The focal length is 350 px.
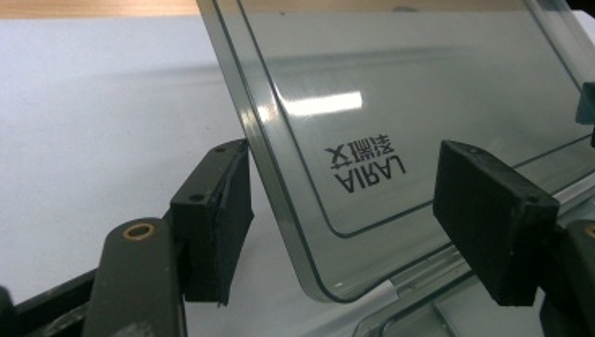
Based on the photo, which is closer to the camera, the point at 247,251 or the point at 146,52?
the point at 247,251

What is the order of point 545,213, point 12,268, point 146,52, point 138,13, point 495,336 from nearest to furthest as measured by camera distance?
point 545,213 < point 12,268 < point 495,336 < point 146,52 < point 138,13

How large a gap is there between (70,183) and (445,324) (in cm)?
13.2

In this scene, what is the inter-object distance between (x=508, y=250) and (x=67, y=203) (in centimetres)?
12.1

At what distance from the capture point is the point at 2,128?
121 millimetres

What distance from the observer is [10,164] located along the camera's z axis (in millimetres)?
114

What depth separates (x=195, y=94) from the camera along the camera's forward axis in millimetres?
153

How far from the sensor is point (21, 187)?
0.364ft

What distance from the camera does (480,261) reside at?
0.076m

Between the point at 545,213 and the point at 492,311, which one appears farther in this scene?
the point at 492,311

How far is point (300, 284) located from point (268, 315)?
14mm

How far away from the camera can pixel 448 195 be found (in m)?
0.092

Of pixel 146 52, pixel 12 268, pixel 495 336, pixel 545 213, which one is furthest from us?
pixel 146 52

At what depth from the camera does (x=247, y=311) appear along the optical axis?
106 mm

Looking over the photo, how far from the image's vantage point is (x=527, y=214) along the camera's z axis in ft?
0.209

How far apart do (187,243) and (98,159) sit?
0.249ft

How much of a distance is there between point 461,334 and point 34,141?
0.157 metres

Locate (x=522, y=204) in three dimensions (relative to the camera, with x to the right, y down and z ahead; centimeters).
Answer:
(4.2, 0.7, 6.4)

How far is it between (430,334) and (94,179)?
0.403ft

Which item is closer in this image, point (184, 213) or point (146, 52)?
point (184, 213)

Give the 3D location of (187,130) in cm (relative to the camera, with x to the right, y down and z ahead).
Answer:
(-4.4, -1.5, 14.1)

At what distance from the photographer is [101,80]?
145mm

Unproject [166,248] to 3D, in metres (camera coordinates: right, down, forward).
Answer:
(-0.023, 0.014, 0.062)
